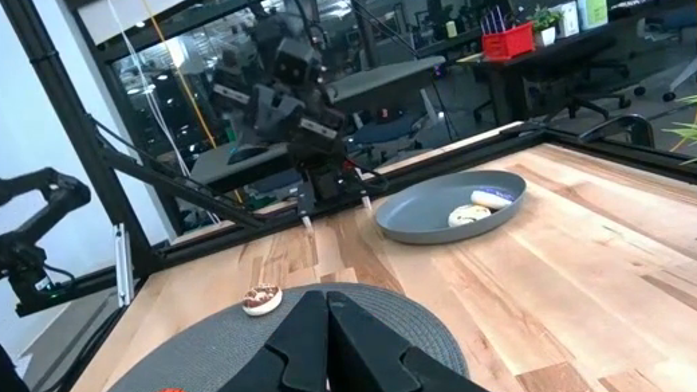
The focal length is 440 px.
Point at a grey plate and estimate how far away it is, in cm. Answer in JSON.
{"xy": [412, 214], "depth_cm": 61.7}
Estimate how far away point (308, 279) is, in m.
0.552
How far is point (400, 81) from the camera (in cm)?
113.1
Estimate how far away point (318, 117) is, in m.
0.583
